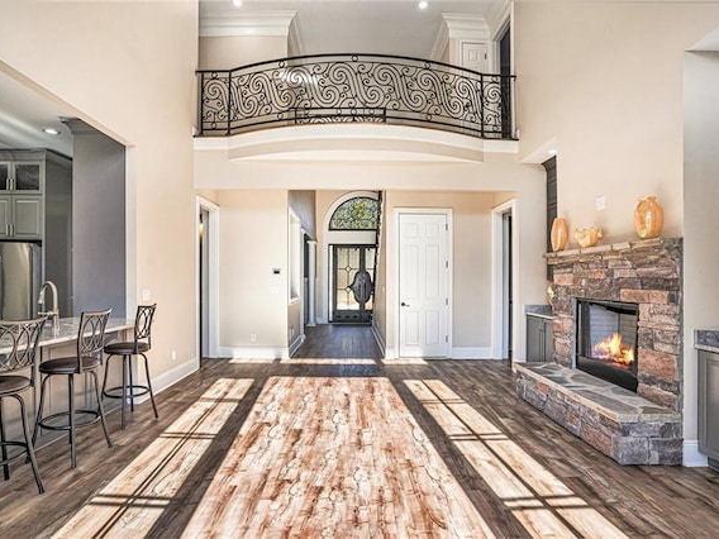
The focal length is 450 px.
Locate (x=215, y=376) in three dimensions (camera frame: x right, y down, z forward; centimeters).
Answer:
(-190, 141, 600)

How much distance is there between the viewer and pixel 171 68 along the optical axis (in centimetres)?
558

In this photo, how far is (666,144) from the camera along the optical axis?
331cm

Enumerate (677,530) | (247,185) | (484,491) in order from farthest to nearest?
(247,185), (484,491), (677,530)

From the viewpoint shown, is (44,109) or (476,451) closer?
(476,451)

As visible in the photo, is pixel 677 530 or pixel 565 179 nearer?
pixel 677 530

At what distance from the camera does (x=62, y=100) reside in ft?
11.6

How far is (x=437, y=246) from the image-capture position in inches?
286

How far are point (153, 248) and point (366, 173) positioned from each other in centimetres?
279

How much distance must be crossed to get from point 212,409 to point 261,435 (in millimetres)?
1021

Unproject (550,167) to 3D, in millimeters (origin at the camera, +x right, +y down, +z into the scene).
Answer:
(2534, -1356, 6028)

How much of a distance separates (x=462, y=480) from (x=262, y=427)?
6.06 feet

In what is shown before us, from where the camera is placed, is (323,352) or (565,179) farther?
(323,352)

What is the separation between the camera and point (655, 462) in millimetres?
3158

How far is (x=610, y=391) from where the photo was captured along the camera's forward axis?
3664 millimetres

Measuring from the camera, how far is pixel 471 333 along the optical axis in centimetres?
723

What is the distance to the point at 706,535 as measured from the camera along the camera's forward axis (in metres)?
2.31

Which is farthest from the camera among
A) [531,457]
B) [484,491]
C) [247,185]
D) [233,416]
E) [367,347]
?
[367,347]

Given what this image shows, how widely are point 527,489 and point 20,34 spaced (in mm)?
4439

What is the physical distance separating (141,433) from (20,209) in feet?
14.1

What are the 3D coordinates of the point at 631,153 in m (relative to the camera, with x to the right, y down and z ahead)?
(2.24, -0.96, 3.74)

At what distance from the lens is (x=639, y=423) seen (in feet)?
10.4

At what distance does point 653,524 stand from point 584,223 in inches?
112
